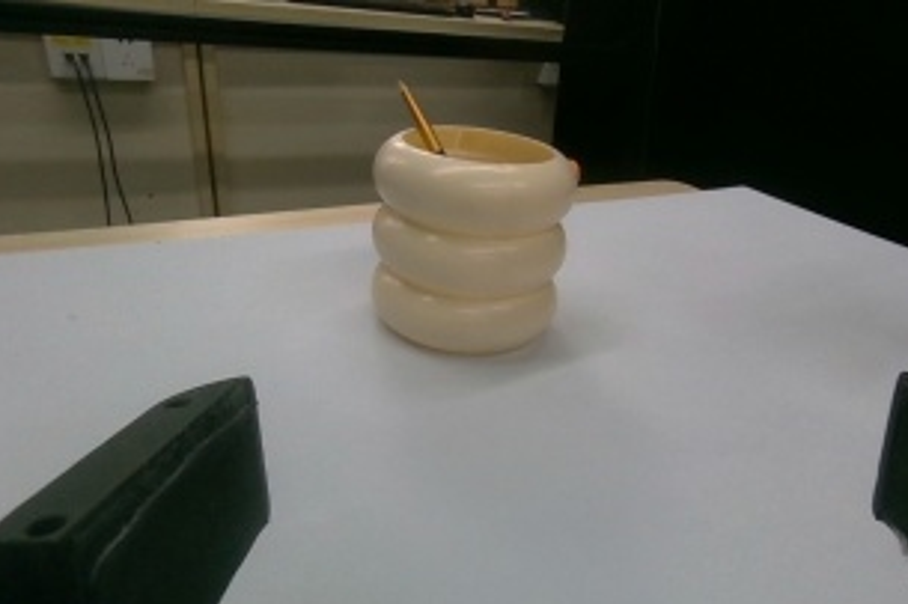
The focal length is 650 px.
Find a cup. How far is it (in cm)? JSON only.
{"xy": [477, 200], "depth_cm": 29.1}
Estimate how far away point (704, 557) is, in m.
0.23
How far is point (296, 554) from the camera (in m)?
0.21
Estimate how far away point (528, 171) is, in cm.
30.1
